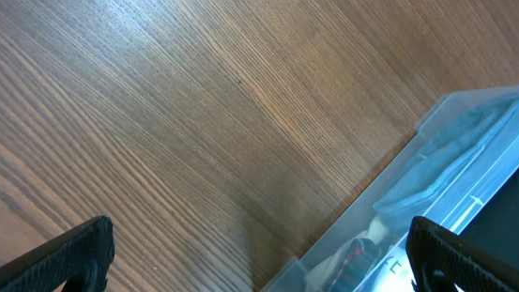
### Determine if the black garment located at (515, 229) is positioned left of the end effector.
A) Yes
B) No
B

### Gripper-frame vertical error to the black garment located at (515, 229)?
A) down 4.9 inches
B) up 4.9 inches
A

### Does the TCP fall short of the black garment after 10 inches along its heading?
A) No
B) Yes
A

